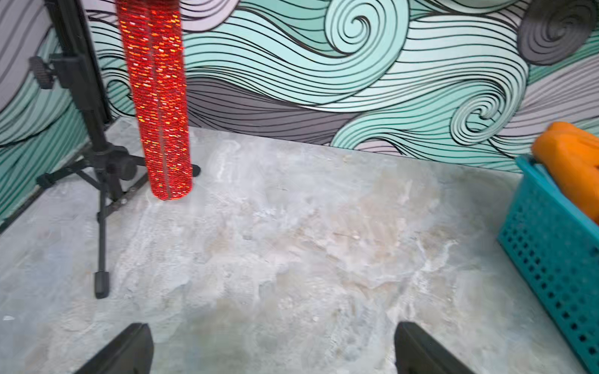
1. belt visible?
No
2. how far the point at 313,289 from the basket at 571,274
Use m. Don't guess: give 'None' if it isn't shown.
~0.258m
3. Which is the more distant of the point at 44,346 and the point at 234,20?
The point at 234,20
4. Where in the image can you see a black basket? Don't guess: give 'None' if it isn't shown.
None
